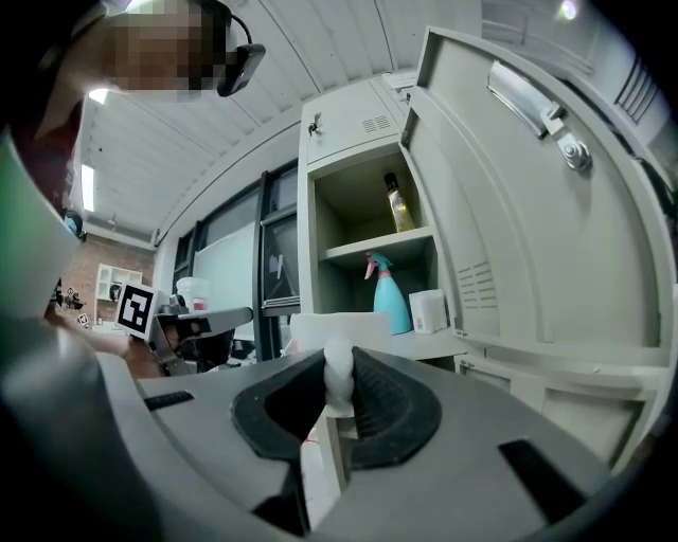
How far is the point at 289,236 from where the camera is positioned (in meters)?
1.463

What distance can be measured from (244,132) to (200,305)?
187.4 centimetres

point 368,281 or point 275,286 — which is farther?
point 275,286

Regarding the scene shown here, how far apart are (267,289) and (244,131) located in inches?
70.74

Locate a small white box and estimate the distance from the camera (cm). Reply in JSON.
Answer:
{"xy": [428, 310], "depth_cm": 27.7}

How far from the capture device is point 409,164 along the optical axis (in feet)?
0.950

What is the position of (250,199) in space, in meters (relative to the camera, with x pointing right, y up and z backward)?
(-1.156, 0.893, -1.804)

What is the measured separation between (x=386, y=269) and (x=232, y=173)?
217.7 centimetres

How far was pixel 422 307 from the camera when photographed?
0.278 meters

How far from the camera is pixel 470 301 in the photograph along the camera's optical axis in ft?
0.625

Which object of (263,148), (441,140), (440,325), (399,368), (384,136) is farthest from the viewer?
(263,148)

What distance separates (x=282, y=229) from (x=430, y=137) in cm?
148.9

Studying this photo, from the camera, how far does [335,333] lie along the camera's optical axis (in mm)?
119

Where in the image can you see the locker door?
(530,211)

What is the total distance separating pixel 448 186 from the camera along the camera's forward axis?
204 mm

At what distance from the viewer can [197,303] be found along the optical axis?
3.293ft

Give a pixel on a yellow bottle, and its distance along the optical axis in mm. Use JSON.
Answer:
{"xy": [398, 204], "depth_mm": 375}

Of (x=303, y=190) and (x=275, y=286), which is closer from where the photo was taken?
(x=303, y=190)

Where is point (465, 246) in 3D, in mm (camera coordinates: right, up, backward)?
(178, 32, -193)

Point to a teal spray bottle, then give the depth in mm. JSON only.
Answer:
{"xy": [389, 299], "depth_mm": 351}

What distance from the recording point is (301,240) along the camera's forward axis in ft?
1.139
